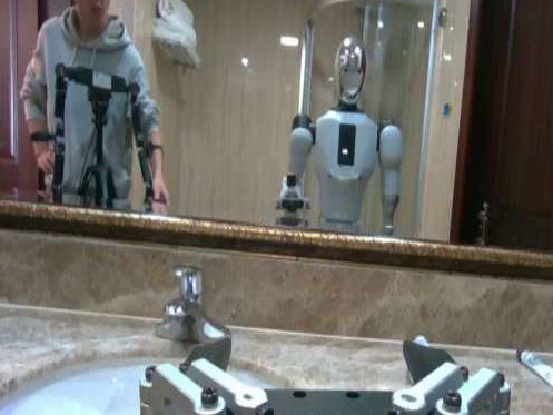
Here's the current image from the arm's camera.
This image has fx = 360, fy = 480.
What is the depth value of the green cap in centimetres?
not in view

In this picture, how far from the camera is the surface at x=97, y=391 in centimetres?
approx. 24.7 centimeters

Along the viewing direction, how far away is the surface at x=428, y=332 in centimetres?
approx. 32.5 centimeters

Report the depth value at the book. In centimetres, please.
no book in view

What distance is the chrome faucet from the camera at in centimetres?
approx. 31.1 centimeters

